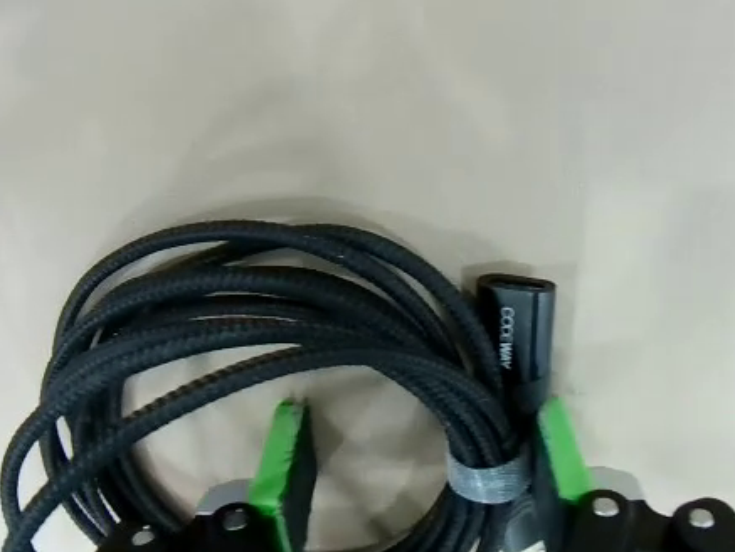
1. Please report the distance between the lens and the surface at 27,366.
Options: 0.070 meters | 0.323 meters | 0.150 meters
0.150 meters
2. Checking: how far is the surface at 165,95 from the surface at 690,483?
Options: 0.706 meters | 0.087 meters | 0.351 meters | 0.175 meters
0.175 meters
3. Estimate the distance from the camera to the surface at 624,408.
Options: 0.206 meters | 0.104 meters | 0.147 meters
0.147 meters
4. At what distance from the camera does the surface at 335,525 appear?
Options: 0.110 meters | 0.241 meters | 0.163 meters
0.163 meters
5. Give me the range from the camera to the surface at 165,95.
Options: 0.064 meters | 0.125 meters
0.125 meters
